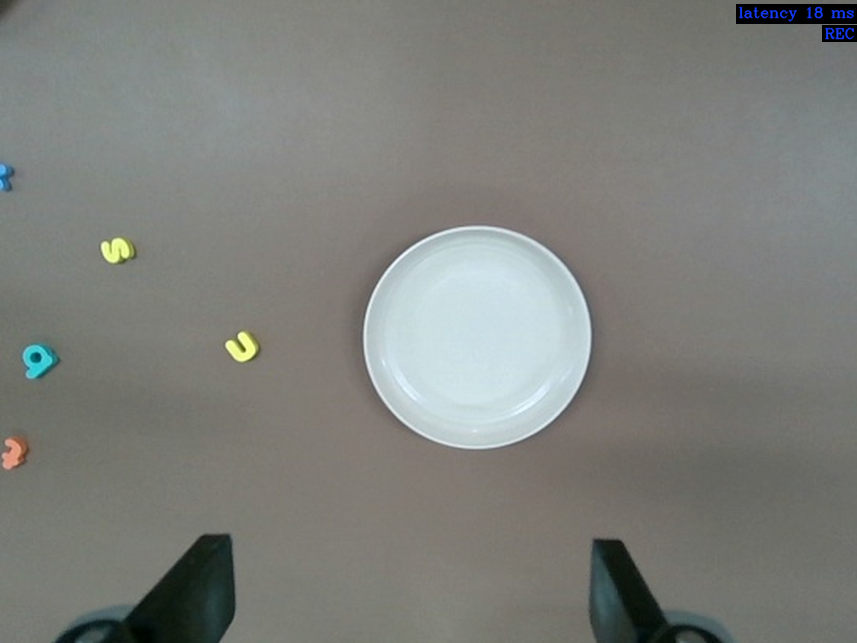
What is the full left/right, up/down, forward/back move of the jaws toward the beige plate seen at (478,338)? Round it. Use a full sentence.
The arm brings its fingertips to the beige plate seen at (478,338) by translating the gripper 0.03 metres right, 0.01 metres up and 0.39 metres forward.

